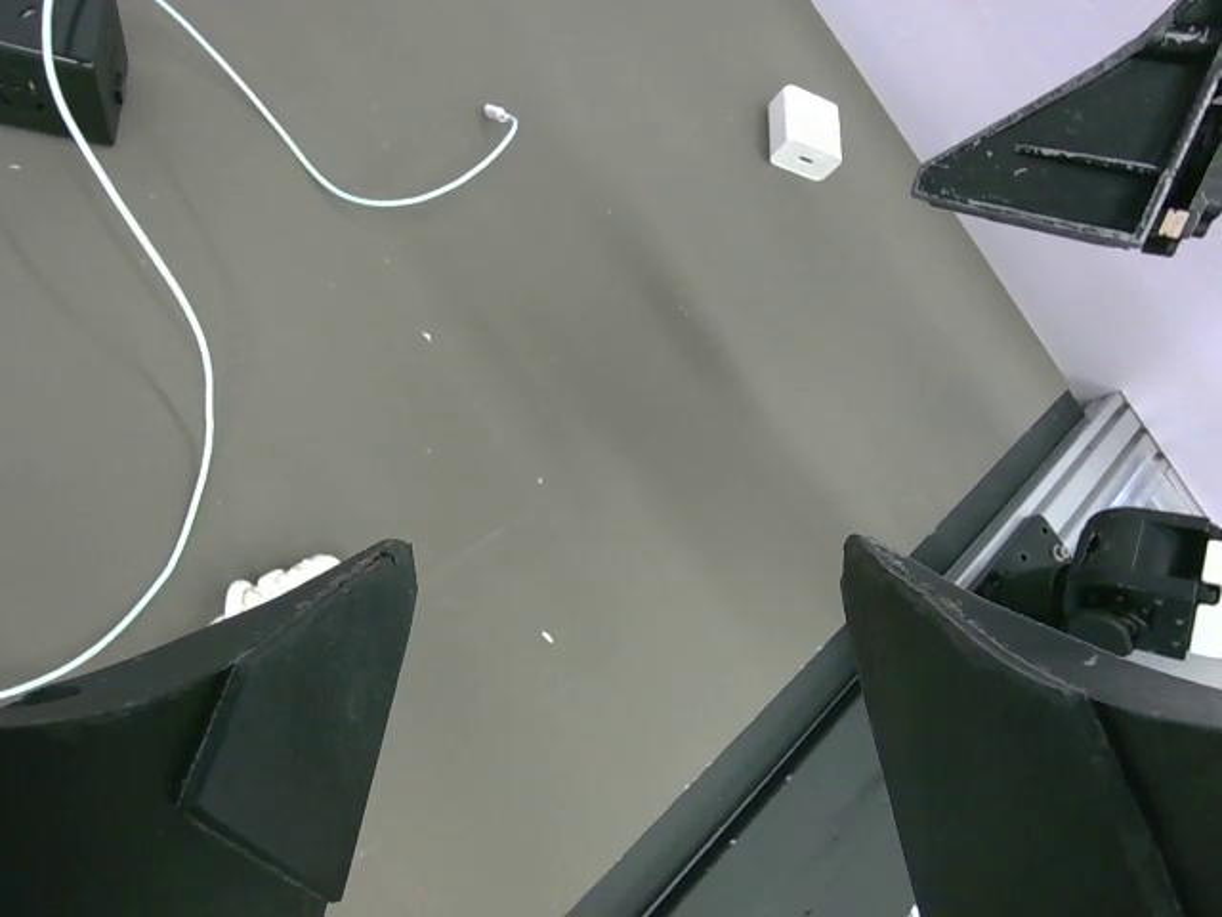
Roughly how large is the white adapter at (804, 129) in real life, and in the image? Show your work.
Physical span ≈ 6.9 cm
Edges: (804, 90), (804, 176)
Span in the image = 176 − 90 = 86 px
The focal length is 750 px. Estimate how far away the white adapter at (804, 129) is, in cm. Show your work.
Depth = focal length × physical span / span in the image = 750 × 6.9 / 86 = 60.2 cm
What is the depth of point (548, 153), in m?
0.515
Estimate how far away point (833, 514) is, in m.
0.533
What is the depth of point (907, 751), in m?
0.114
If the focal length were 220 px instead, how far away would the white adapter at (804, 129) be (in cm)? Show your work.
Depth = focal length × physical span / span in the image = 220 × 6.9 / 86 = 17.7 cm
